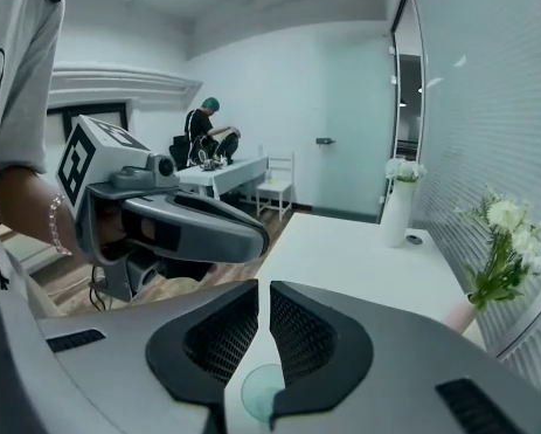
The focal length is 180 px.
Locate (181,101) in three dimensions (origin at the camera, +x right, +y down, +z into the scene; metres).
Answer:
(-1.560, -1.991, 2.456)

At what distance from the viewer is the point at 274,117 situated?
2104 millimetres

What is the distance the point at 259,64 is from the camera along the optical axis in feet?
5.986

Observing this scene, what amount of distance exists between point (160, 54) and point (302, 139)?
2.576 metres

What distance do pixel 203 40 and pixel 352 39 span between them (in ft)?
7.501

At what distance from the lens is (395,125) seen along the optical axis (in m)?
1.571

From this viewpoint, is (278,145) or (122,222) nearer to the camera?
(122,222)

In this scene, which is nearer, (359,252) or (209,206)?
(209,206)

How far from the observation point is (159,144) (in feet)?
7.754

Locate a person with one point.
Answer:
(207, 132)

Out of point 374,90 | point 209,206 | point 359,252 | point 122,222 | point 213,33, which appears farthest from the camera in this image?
point 213,33

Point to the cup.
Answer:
(257, 393)

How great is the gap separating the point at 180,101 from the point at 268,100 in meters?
1.665

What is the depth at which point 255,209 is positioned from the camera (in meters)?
2.571

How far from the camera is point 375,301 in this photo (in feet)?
1.307

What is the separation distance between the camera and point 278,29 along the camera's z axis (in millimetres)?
1519

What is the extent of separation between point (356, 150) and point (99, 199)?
2.268 metres

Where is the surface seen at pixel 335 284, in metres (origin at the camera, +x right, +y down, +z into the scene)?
(0.177, 0.187, 0.460)

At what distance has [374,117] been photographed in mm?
1633
